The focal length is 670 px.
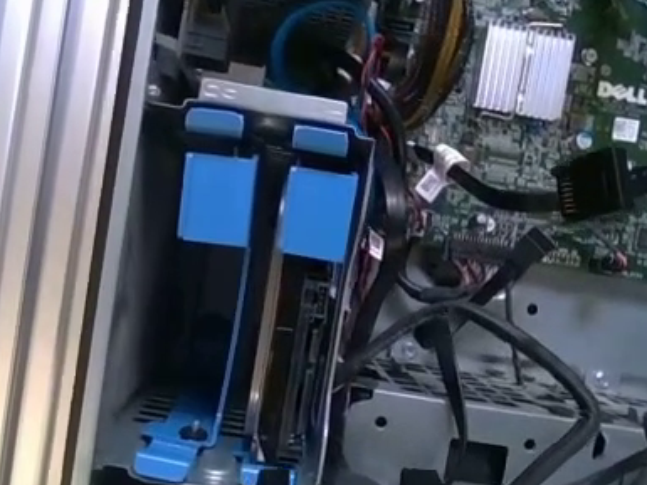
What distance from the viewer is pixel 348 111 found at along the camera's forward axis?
0.205 metres

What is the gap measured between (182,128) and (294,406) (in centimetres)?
9.3

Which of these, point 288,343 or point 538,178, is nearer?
point 288,343

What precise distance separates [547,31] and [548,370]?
0.554 feet

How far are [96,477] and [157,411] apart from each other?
63mm

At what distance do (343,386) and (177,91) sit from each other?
4.93 inches

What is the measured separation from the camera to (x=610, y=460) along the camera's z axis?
262 millimetres

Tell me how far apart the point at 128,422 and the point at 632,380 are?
0.885 feet

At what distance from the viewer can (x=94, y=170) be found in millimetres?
349

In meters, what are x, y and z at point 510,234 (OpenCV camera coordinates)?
(0.094, -0.004, 0.342)

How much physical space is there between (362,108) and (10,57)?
205 mm

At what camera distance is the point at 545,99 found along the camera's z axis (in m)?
0.337

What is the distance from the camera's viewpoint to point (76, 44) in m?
0.349

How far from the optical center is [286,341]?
203mm

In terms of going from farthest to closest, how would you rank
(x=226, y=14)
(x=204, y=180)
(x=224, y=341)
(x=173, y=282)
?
1. (x=224, y=341)
2. (x=173, y=282)
3. (x=226, y=14)
4. (x=204, y=180)

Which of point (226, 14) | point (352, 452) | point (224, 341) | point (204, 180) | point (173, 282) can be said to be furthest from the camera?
point (224, 341)

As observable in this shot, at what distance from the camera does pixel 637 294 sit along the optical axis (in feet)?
1.181

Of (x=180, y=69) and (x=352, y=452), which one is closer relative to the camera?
(x=180, y=69)

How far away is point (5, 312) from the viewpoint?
34.2 centimetres

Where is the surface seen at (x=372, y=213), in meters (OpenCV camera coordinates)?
(0.017, -0.010, 0.241)

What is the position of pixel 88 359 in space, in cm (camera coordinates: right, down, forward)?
(-6.6, 3.3, 18.2)

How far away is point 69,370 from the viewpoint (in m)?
0.346

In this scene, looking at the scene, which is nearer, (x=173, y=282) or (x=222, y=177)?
(x=222, y=177)
